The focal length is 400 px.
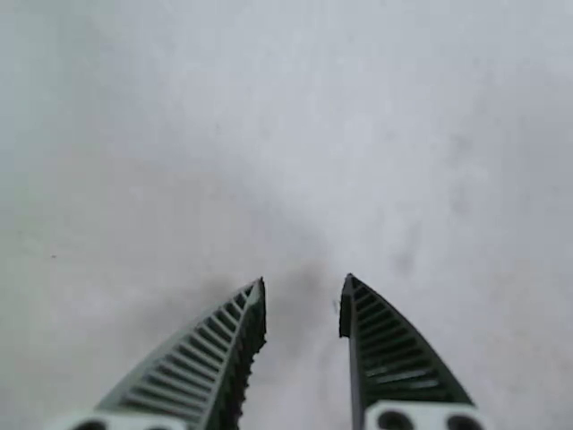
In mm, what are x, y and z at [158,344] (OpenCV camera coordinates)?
(-53, 53, 168)

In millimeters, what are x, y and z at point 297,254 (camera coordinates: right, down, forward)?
(5, 16, 169)

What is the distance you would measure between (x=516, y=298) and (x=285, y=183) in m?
0.110

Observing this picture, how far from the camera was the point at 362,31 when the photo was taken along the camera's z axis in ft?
0.544

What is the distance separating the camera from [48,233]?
0.166 metres

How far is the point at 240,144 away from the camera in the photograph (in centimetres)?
16.6

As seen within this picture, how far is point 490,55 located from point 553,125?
1.57 inches

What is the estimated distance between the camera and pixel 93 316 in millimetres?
168

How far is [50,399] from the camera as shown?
170 mm

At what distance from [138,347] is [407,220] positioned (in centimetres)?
12.4

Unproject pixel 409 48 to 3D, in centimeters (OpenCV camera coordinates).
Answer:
(5.1, -6.9, 16.7)

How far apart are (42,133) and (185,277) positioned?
8.2cm

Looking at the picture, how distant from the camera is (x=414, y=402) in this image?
0.084 metres

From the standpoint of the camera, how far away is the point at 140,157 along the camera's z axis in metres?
0.165

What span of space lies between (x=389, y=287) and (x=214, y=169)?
0.088m

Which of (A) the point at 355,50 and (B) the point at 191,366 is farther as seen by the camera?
(A) the point at 355,50

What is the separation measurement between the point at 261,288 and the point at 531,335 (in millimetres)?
126

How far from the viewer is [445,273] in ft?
0.562

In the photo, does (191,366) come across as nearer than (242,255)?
Yes

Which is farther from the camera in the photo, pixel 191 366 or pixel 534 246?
pixel 534 246

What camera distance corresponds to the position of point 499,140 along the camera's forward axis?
0.557ft
